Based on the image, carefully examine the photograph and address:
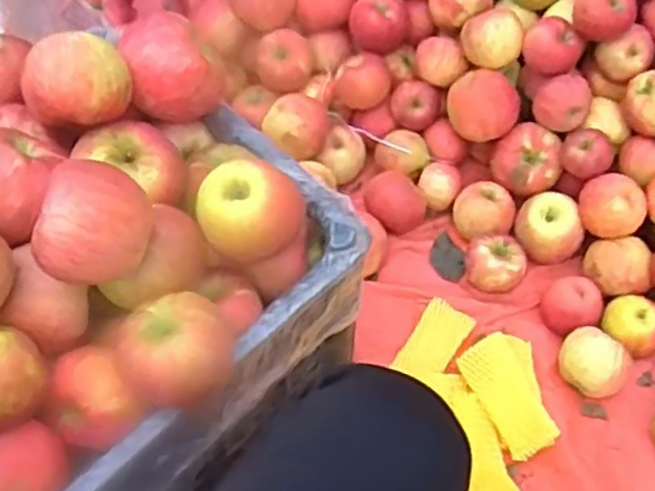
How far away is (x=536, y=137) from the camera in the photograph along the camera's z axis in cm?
92.7

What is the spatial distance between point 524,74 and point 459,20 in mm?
119

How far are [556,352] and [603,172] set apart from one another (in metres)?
0.23

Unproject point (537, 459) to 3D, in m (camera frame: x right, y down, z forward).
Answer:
(0.222, 0.227, 0.787)

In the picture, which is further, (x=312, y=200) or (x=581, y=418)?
(x=581, y=418)

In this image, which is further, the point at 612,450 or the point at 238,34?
the point at 238,34

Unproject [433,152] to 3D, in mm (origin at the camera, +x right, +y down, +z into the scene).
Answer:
(140, -122, 987)

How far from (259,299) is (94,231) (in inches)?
6.24

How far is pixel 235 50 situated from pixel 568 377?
0.58m

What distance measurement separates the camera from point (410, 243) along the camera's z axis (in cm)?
96.4

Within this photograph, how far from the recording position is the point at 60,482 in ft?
1.62

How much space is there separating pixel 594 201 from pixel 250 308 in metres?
0.50

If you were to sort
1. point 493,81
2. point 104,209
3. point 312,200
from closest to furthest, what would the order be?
1. point 104,209
2. point 312,200
3. point 493,81

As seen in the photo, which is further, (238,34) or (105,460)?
(238,34)

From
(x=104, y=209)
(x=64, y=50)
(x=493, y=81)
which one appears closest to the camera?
(x=104, y=209)

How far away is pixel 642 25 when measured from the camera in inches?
36.17

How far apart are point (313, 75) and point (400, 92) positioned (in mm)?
124

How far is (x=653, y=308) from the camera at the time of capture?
0.86m

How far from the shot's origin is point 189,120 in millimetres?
629

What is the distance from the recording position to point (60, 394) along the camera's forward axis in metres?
0.52

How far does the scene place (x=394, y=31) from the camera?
973 millimetres

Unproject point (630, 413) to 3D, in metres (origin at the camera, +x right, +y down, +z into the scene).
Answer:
(0.352, 0.195, 0.855)

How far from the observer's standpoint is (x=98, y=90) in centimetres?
54.9
